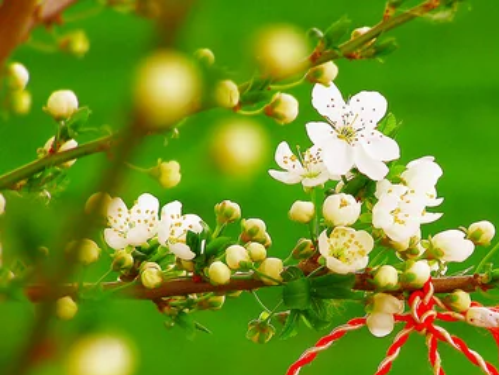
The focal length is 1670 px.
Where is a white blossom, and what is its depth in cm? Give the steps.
Position in the image: (351, 131)
Endpoints: (316, 85), (384, 176)
Span in the image = √((384 − 316)² + (176 − 85)²) = 114 px
Actual span ≈ 2.4 cm
Depth = focal length × actual span ÷ span in the image = 1670 × 2.4 ÷ 114 = 35.2 cm
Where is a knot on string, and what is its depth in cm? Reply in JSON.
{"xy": [432, 334], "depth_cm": 35.1}
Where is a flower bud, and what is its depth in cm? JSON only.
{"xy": [165, 89], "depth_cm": 20.3}
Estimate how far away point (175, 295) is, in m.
0.33
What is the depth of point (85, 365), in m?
0.21
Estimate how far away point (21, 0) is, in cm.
23.4
